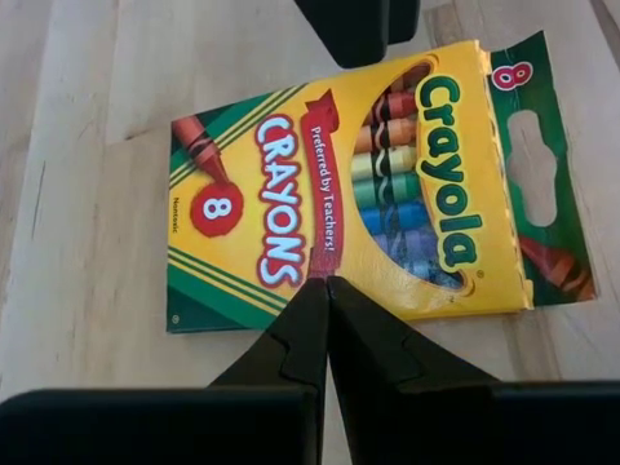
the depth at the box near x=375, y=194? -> About 102 mm.
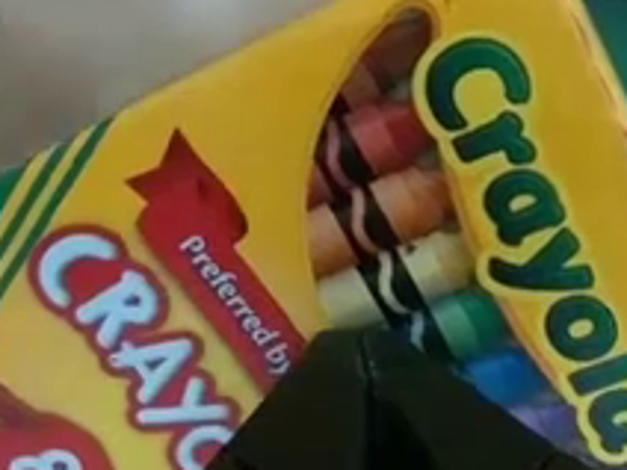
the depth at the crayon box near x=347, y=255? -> About 102 mm.
